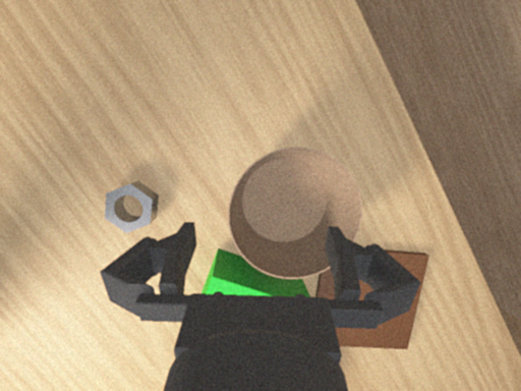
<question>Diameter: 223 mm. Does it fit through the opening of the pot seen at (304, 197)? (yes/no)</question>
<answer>no</answer>
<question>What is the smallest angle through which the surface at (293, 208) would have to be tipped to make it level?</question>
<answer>~0°</answer>
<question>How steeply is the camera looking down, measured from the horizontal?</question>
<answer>~78°</answer>
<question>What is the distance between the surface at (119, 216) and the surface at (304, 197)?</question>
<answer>~169 mm</answer>
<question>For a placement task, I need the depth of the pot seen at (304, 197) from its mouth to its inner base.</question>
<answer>~54 mm</answer>
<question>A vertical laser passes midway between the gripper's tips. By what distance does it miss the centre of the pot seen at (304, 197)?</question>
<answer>~30 mm</answer>
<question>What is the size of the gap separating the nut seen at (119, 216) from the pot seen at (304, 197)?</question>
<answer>~71 mm</answer>
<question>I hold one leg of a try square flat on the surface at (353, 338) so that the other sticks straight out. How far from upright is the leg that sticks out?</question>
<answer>~0°</answer>
